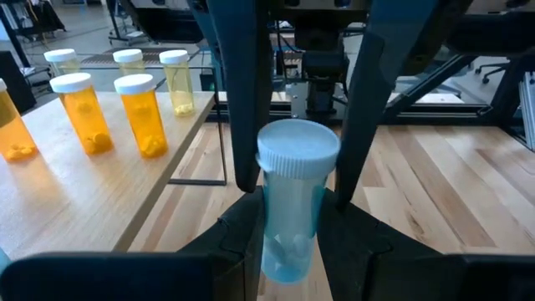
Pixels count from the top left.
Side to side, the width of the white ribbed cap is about 0.025 m.
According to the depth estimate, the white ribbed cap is 0.084 m from the camera.
